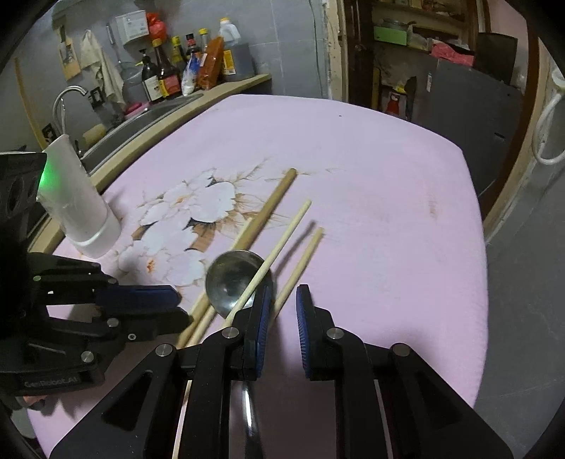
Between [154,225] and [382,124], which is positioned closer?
[154,225]

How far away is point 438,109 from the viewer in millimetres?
656

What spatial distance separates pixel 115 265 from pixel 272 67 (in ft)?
2.435

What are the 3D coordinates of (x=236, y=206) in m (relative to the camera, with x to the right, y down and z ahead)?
(-0.039, -0.026, 0.188)

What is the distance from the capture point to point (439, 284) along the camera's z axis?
4.56 inches

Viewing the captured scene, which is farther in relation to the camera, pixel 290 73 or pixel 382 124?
pixel 290 73

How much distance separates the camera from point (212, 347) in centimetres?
6.9

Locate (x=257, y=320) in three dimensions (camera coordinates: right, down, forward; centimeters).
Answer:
(-1.0, 3.6, 8.8)

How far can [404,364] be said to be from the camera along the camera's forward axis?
5.7 centimetres

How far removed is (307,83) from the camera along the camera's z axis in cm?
58.4

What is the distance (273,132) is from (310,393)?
276 mm

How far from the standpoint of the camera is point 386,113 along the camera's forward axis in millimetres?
1248

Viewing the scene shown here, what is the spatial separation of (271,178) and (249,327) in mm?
153

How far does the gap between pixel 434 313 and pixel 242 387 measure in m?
0.123

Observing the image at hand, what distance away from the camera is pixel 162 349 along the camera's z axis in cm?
6.5

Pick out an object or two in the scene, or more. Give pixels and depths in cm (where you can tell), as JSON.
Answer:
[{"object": "metal spoon", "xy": [232, 278], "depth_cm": 12.1}, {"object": "white cup", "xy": [81, 204]}, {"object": "tap", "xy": [73, 88]}, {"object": "thick wooden stick", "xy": [272, 204], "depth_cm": 18.2}]

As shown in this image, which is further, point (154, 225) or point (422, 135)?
point (422, 135)

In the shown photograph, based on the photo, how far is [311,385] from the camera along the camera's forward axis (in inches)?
3.73
